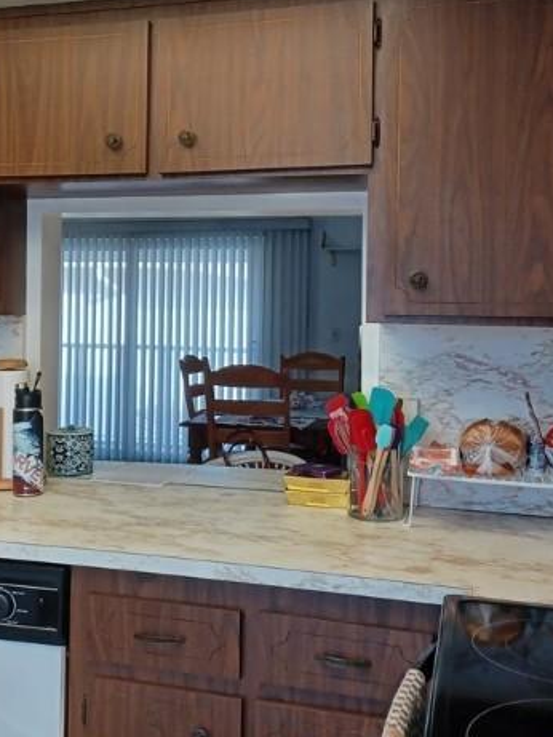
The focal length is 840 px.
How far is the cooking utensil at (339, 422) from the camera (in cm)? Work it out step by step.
Edge pixels: (342, 393), (342, 456)
Real size ≈ 15.3 cm
Size in the image = 456 - 393 = 63 px
Depth = focal length * real size / size in the image = 840 * 15.3 / 63 = 204.0 cm
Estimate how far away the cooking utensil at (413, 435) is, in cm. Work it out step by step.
Edge pixels: (424, 417), (402, 454)
Real size ≈ 10.3 cm
Size in the image = sqrt((424 - 402)^2 + (454 - 417)^2) = 43 px
Depth = focal length * real size / size in the image = 840 * 10.3 / 43 = 201.2 cm
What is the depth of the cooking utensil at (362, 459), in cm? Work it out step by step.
Edge pixels: (359, 407), (359, 512)
Real size ≈ 24.7 cm
Size in the image = 512 - 407 = 105 px
Depth = focal length * real size / size in the image = 840 * 24.7 / 105 = 197.6 cm
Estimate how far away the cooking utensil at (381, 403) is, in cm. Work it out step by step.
Edge pixels: (381, 386), (381, 426)
Real size ≈ 9.4 cm
Size in the image = 426 - 386 = 40 px
Depth = focal length * real size / size in the image = 840 * 9.4 / 40 = 197.4 cm
